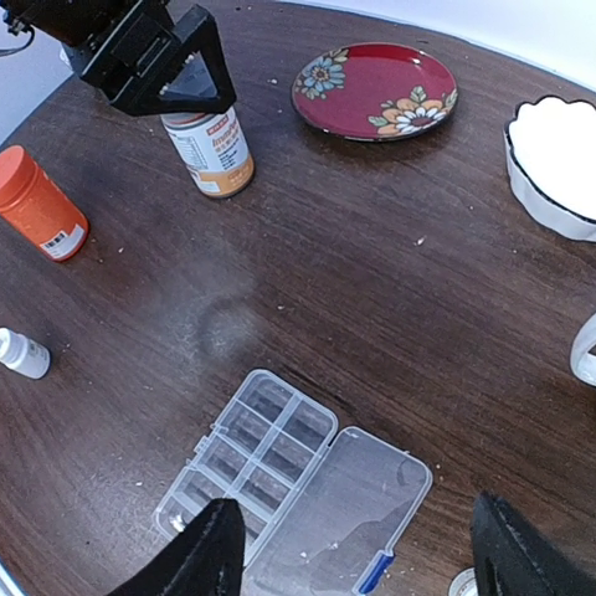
(1) If the image's left-right axis were kept as is, which side of the lid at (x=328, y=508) would the orange-red bottle at (x=16, y=186) be on: left or right?
A. right B. left
Solution: B
(2) Which object has less sideways clearance from the picture's left border, the lid or the orange-red bottle at (x=16, y=186)?
A. the lid B. the orange-red bottle
Solution: B
(3) Scanning the photo from top to bottom, which of the orange-red bottle at (x=16, y=186) or the lid would you reach last?
A. the orange-red bottle B. the lid
Solution: B
